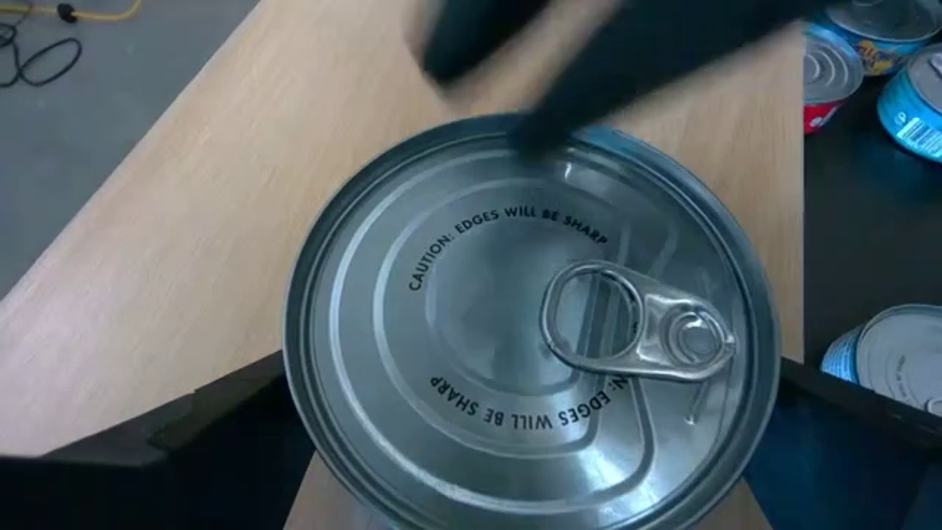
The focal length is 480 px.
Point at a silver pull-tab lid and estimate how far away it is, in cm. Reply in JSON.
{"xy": [682, 345], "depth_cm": 7.4}
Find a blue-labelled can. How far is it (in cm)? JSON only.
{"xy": [888, 28], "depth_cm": 33.8}
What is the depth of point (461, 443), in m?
0.072
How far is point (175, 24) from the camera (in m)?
1.731
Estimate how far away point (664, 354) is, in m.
0.074
